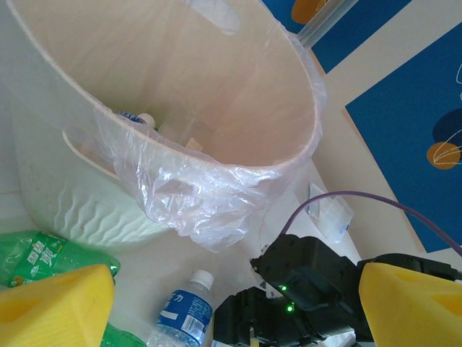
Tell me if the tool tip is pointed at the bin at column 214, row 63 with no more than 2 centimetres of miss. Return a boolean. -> False
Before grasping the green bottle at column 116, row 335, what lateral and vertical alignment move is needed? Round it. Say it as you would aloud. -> Left thirteen centimetres; down twenty-two centimetres.
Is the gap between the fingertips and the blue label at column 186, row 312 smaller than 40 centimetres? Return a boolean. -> True
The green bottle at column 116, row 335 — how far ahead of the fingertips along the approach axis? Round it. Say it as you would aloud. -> Thirteen centimetres.
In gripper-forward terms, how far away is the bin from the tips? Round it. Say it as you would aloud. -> Thirty-three centimetres.
